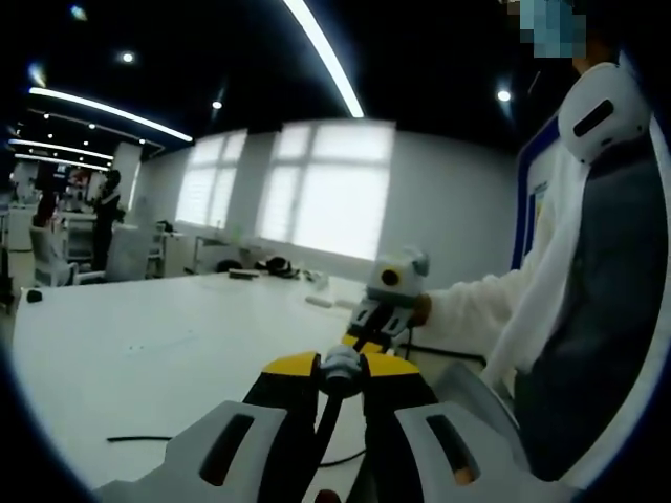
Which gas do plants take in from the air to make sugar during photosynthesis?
Plants take in carbon dioxide.

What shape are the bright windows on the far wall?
The windows are roughly rectangular.

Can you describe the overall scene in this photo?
A gripper with grey and yellow parts reaches over a large white table in an indoor workspace. A person in a white top and dark garment stands on the right with another gripper-like device in front of them. Bright windows, ceiling lights and office furniture are visible in the background.

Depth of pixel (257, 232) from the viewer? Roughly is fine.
10 ft.

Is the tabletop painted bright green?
No, the tabletop is white.

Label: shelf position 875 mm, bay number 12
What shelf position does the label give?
The label gives a shelf position of 875 mm.

